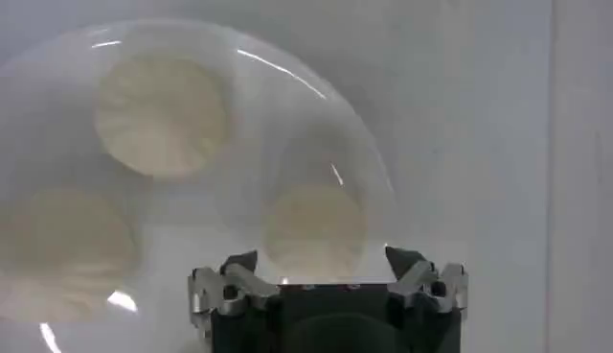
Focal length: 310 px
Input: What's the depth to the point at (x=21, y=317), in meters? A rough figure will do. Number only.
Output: 0.20
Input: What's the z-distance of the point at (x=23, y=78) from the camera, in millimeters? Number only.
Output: 181
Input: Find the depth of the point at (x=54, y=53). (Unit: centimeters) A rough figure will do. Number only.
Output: 18
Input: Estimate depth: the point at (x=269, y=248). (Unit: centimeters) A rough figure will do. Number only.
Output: 25
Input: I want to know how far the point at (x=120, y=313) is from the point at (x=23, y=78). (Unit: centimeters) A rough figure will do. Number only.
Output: 16
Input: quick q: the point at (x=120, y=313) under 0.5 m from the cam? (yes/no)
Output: Yes
